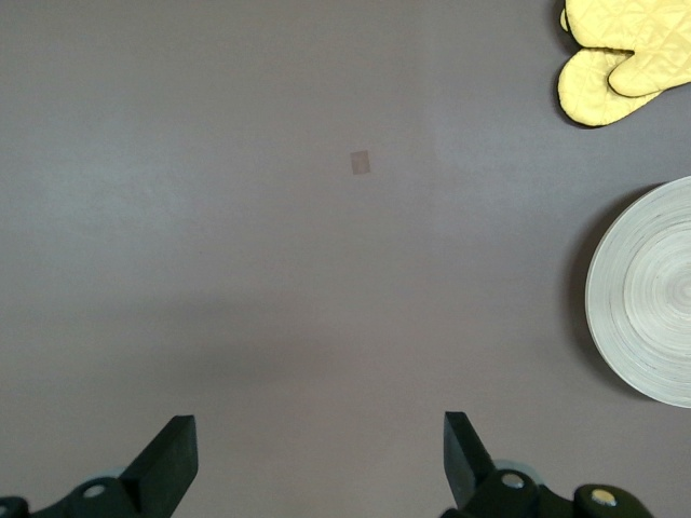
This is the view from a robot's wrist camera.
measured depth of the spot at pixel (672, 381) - 0.545 meters
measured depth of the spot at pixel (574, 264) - 0.560 meters
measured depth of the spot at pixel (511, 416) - 0.581 meters
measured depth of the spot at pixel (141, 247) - 0.581 meters
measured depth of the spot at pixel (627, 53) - 0.520 meters
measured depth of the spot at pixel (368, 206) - 0.563 meters
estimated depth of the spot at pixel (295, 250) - 0.572 meters
